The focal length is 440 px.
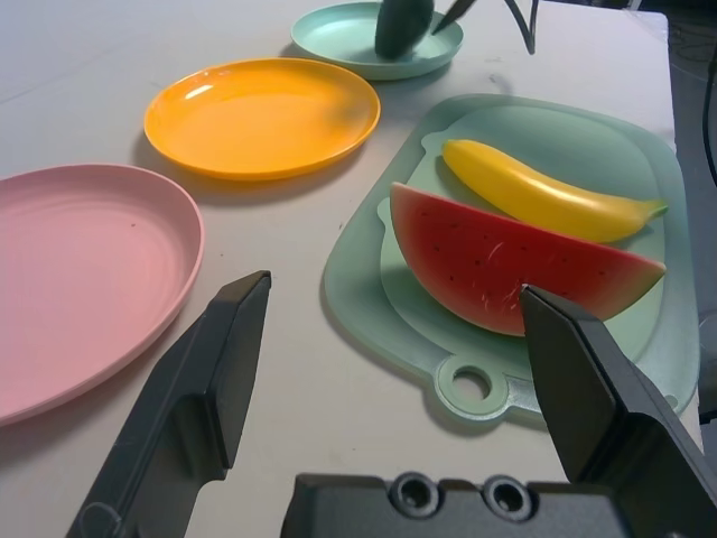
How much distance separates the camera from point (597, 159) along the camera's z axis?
0.363 metres

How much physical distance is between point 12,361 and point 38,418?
3.9 cm

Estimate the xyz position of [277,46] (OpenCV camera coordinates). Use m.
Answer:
(-0.097, -0.270, 0.526)

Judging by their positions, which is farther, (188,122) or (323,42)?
(323,42)

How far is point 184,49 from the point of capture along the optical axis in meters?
0.523

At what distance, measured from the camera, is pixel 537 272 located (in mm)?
209

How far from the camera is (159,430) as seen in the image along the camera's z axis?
0.072m

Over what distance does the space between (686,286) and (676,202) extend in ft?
0.294

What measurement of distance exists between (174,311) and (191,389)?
16.0 centimetres

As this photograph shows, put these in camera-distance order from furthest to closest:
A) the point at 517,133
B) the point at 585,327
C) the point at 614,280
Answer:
the point at 517,133 > the point at 614,280 > the point at 585,327

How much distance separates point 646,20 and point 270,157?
589 millimetres

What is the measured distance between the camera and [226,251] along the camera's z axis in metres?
0.291

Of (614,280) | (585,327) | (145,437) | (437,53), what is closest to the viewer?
(145,437)

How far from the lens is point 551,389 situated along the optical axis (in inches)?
4.16

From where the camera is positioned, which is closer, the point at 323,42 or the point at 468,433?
the point at 468,433

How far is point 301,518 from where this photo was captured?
58mm

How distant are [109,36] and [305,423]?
0.582 metres

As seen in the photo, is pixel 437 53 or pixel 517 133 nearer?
pixel 517 133

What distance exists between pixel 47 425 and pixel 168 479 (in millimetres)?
183

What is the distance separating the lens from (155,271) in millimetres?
271

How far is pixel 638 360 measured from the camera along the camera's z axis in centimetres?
22.9

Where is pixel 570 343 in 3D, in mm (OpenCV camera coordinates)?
(47, 16, 98)

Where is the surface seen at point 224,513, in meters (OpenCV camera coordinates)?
(-0.057, 0.103, 0.186)
